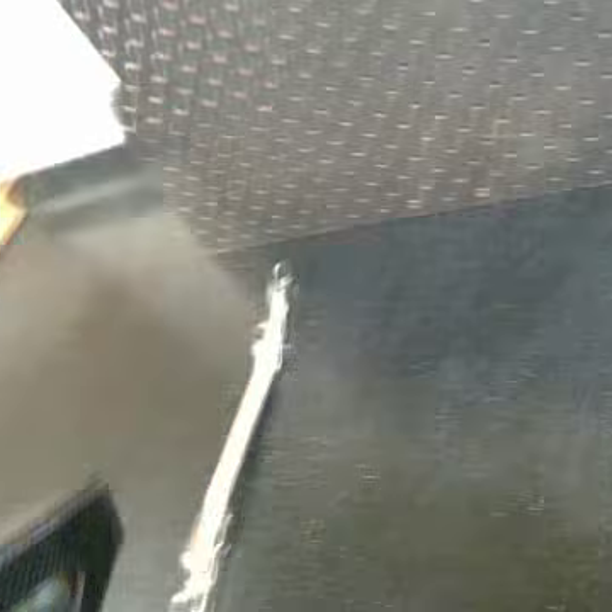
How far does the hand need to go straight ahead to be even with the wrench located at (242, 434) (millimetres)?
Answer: About 201 millimetres
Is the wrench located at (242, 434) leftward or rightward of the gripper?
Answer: Left
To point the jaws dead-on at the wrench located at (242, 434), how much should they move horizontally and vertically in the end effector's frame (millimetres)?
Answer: Left by 94 millimetres, down by 155 millimetres
